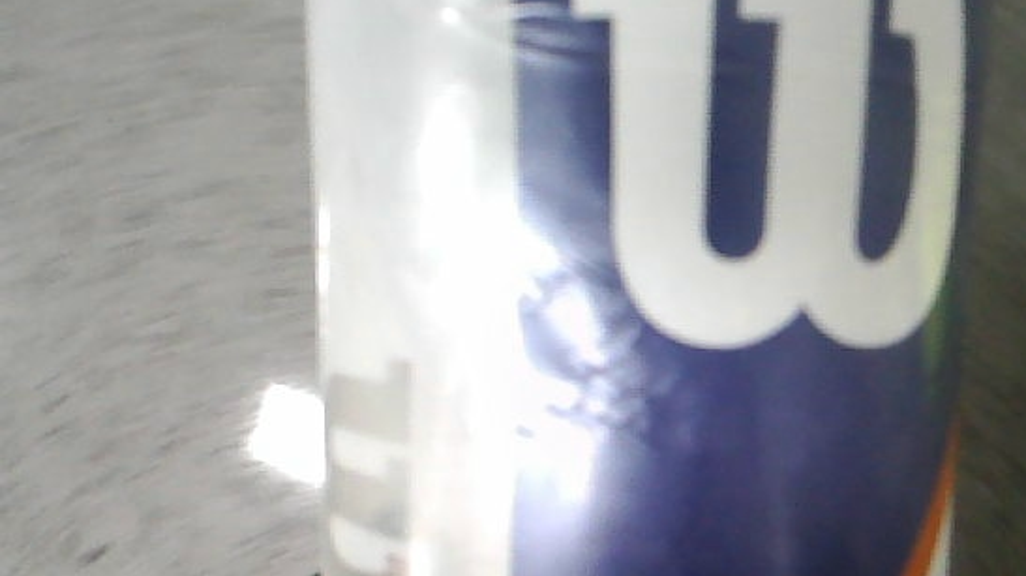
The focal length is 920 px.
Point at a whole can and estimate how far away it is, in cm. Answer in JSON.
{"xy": [640, 190], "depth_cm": 7.5}
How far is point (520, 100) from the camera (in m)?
0.075
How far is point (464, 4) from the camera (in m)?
0.075
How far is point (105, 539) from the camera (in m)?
0.214
